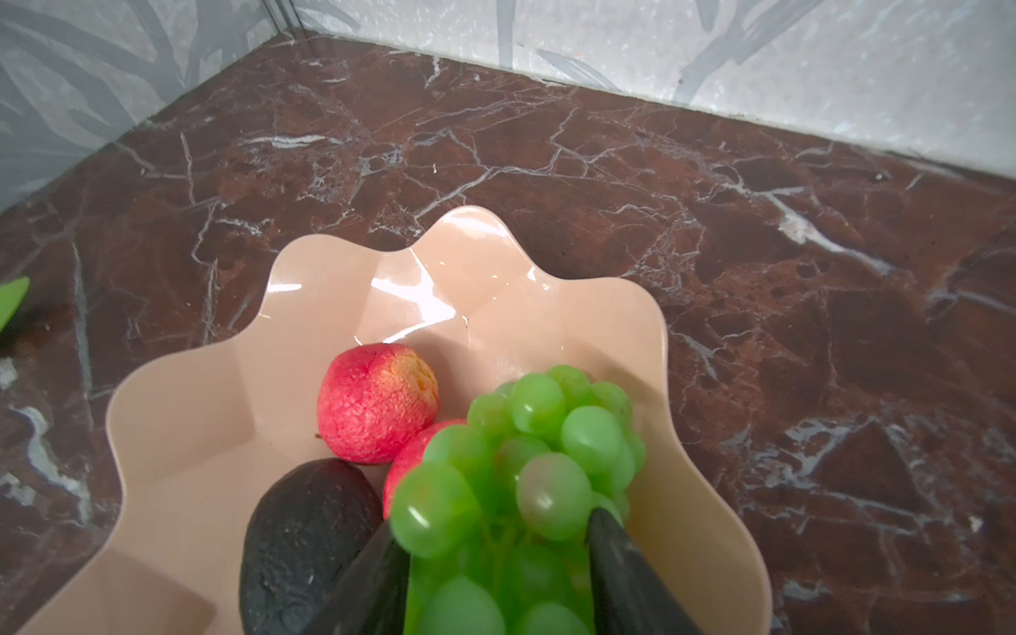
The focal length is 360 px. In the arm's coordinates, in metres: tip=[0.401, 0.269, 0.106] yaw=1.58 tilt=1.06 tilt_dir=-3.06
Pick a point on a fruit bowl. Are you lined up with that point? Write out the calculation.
Fruit bowl: at (213, 413)
Where the gripper would land if lowered straight down: (519, 547)
Gap right in the image ≈ -0.146 m
Gap up in the image ≈ 0.053 m
Image right, in the arm's axes = (cos(yaw), sin(yaw)) = (cos(1.58), sin(1.58)) = (-0.009, 1.000)
Image up, in the arm's axes = (-sin(yaw), cos(yaw)) = (-1.000, -0.009)
Move = gap right · image right + gap up · image up = -0.146 · (-0.009, 1.000) + 0.053 · (-1.000, -0.009) = (-0.052, -0.146) m
New position = tip + move = (0.401, 0.269) + (-0.052, -0.146) = (0.349, 0.123) m
Distance to move = √((-0.052)² + (-0.146)²) = 0.155 m
Lined up (within 0.02 m)? 0.155 ≥ 0.02, so no
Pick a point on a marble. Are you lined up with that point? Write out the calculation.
Marble: at (823, 261)
Where the gripper would land if lowered straight down: (519, 547)
Gap right in the image ≈ 0.202 m
Gap up in the image ≈ 0.144 m
Image right, in the arm's axes = (cos(yaw), sin(yaw)) = (cos(1.58), sin(1.58)) = (-0.009, 1.000)
Image up, in the arm's axes = (-sin(yaw), cos(yaw)) = (-1.000, -0.009)
Move = gap right · image right + gap up · image up = 0.202 · (-0.009, 1.000) + 0.144 · (-1.000, -0.009) = (-0.146, 0.201) m
New position = tip + move = (0.401, 0.269) + (-0.146, 0.201) = (0.255, 0.470) m
Distance to move = √((-0.146)² + 0.201²) = 0.248 m
Lined up (within 0.02 m)? 0.248 ≥ 0.02, so no
